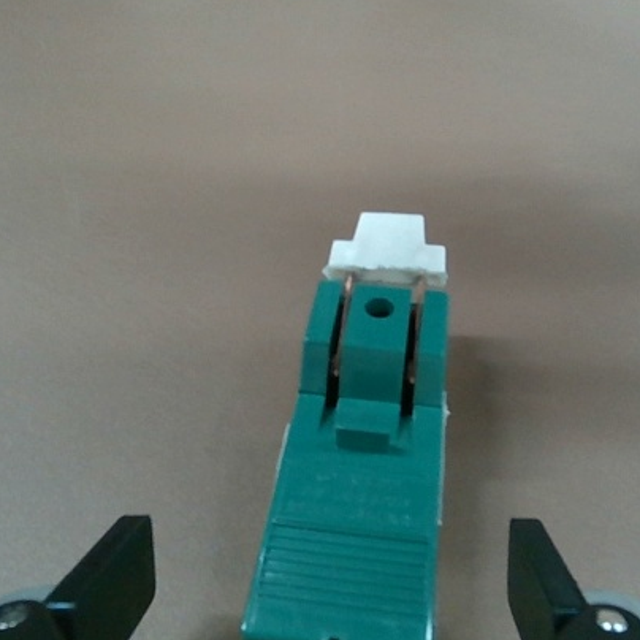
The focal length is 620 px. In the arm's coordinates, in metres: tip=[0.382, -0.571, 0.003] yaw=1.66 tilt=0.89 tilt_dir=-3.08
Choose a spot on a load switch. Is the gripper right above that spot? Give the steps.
Load switch: at (350, 544)
Going straight down, the gripper lands at: (330, 554)
Gap right in the image ≈ 0.006 m
Gap up in the image ≈ -0.006 m
Image right, in the arm's axes = (cos(yaw), sin(yaw)) = (cos(1.66), sin(1.66)) = (-0.089, 0.996)
Image up, in the arm's axes = (-sin(yaw), cos(yaw)) = (-0.996, -0.089)
Move = gap right × image right + gap up × image up = 0.006 × (-0.089, 0.996) + (-0.006) × (-0.996, -0.089) = (0.005, 0.007) m
Target = tip + move = (0.382, -0.571) + (0.005, 0.007) = (0.387, -0.564) m
Distance to move = √(0.005² + 0.007²) = 0.009 m
Lined up (within 0.02 m)? 0.009 < 0.02, so yes
